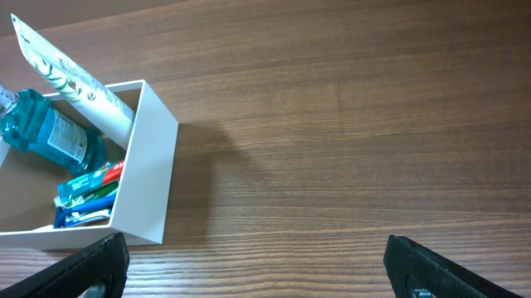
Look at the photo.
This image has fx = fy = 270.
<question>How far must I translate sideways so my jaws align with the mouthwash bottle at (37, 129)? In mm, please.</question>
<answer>It comes to 265 millimeters to the left.</answer>
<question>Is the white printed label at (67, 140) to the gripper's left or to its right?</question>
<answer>It's left for the white printed label at (67, 140).</answer>
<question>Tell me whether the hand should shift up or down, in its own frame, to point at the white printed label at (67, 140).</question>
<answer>Move the gripper down.</answer>
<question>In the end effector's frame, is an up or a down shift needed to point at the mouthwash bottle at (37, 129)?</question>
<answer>Shift down.</answer>
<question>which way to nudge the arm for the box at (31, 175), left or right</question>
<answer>I'm going with left.</answer>
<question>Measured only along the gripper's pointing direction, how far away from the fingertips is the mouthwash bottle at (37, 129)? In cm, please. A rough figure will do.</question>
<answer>Roughly 22 centimeters ahead of the tips.</answer>
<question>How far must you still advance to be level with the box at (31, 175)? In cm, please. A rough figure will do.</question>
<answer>23 centimeters in the pointing direction.</answer>
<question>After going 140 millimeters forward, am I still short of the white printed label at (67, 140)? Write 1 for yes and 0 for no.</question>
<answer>1</answer>
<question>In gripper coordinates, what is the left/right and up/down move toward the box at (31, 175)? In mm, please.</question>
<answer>It's 309 millimeters to the left and 108 millimeters down.</answer>
